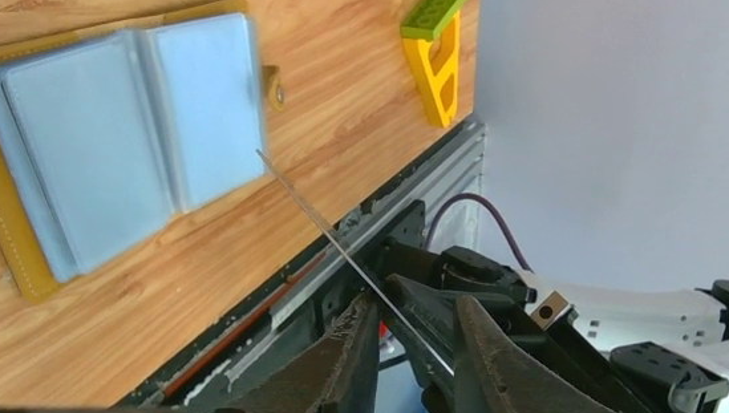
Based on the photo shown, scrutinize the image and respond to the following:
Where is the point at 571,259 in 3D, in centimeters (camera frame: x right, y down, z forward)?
(29.5, 7.6, 78.9)

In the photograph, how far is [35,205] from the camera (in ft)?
0.805

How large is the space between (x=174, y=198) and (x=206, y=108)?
0.161 ft

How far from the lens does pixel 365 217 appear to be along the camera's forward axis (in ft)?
1.748

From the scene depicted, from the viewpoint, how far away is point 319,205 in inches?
17.94

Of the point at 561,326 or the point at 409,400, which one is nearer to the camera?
the point at 561,326

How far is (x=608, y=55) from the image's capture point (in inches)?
25.70

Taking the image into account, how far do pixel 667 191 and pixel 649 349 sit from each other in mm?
407

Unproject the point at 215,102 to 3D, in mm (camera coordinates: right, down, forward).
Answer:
(-76, -53, 309)

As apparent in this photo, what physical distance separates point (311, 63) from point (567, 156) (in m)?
0.444

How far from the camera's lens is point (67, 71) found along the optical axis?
0.244 meters

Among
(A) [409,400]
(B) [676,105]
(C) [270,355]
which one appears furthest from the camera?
(A) [409,400]

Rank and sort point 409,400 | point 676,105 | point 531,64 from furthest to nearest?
1. point 409,400
2. point 531,64
3. point 676,105

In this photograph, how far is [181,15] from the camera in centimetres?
29.7

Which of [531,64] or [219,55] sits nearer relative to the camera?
[219,55]

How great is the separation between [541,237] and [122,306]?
0.618 meters

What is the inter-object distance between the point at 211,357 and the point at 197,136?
163 millimetres

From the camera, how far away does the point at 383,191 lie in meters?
0.550

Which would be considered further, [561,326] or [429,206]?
[429,206]

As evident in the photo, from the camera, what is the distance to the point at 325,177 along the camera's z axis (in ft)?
1.491

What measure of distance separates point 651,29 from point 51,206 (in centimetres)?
61.3

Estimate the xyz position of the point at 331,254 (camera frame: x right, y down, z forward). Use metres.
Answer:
(-0.027, 0.041, 0.489)

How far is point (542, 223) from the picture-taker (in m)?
0.790
